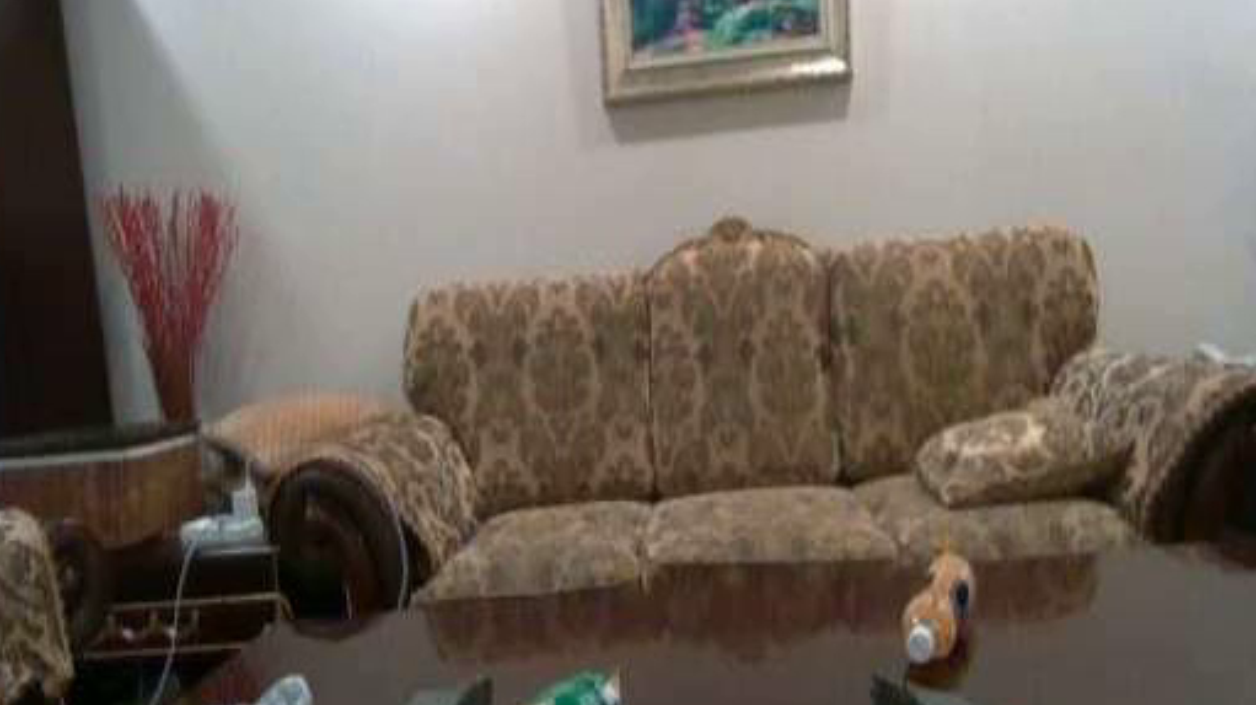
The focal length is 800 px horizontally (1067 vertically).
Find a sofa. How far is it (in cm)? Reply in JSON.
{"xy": [745, 426], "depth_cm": 230.9}
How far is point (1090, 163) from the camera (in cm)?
253.4
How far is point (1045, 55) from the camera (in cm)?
251.2
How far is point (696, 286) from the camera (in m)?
2.37
